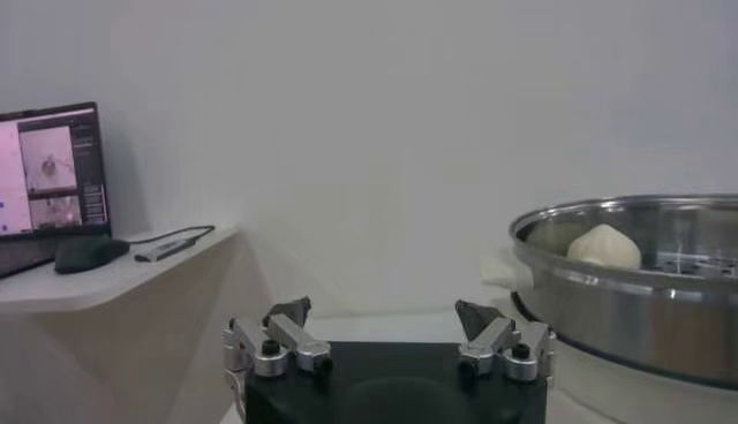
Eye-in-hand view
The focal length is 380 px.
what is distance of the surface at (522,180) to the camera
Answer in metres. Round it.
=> 0.67
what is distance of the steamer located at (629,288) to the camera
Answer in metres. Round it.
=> 0.25
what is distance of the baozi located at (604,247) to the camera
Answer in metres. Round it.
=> 0.42
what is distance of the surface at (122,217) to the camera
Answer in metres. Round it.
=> 0.77
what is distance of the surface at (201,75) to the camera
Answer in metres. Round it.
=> 0.70
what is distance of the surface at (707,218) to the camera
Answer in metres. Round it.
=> 0.42
